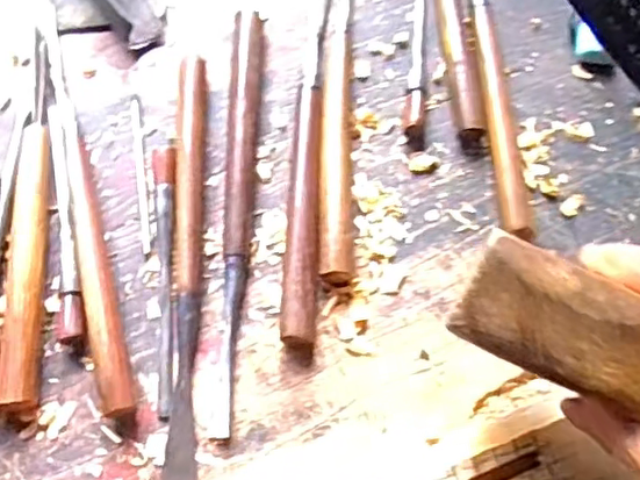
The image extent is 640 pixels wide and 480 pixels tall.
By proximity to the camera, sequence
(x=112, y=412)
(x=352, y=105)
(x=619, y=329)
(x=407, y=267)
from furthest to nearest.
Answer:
(x=352, y=105) > (x=407, y=267) > (x=112, y=412) > (x=619, y=329)

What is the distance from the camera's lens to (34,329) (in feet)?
1.17

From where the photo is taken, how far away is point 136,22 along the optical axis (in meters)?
0.43

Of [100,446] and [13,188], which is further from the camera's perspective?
[13,188]

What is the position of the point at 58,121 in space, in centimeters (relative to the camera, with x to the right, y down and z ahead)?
(-15.5, -7.0, 41.0)

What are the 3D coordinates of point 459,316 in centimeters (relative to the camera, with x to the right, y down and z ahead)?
(5.4, 2.9, 27.2)

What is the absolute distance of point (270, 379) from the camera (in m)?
0.36

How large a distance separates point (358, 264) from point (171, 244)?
0.340 feet

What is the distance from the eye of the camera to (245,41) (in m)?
0.42

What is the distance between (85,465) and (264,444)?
89 millimetres

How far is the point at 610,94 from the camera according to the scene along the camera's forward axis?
43.4cm

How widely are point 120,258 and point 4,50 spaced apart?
0.16 meters

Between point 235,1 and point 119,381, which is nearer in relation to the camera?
point 119,381

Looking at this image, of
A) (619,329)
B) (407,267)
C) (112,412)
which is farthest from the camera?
(407,267)

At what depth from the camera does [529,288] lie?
0.26 metres

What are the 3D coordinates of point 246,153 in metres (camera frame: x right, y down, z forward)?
(-0.042, -0.049, 0.399)

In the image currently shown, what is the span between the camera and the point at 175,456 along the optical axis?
34.4 centimetres

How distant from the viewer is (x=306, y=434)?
35.1 centimetres

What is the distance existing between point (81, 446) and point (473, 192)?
25.1 centimetres

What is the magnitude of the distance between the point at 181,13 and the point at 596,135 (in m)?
0.27

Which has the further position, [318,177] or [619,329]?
[318,177]

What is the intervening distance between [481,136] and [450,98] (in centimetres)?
3.1

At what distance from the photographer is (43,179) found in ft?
1.28
